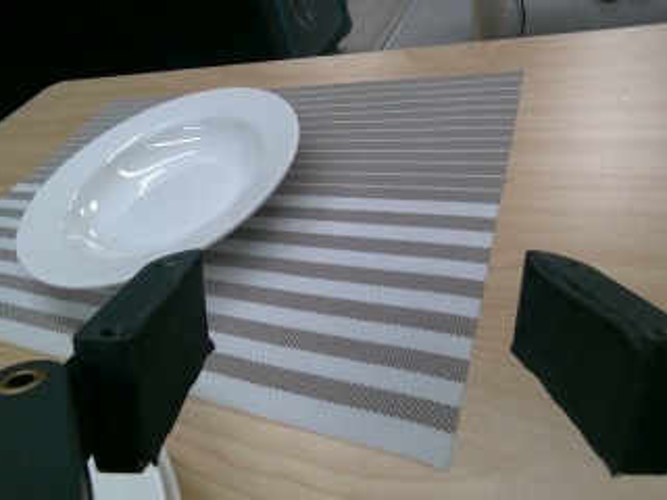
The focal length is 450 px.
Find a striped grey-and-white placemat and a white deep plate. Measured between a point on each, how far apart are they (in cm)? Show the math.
Striped grey-and-white placemat: pixel (384, 271), depth ≈ 25.0 cm
White deep plate: pixel (159, 182), depth ≈ 36.6 cm
Difference in the image plane ≈ 17.9 cm
Depth difference = 36.6 − 25.0 = 11.6 cm
Distance = √(difference in the image plane² + depth difference²) = √(17.9² + 11.6²) = 21.3 cm
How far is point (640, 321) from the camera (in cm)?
6.7
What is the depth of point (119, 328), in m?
0.068
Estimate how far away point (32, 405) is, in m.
0.058
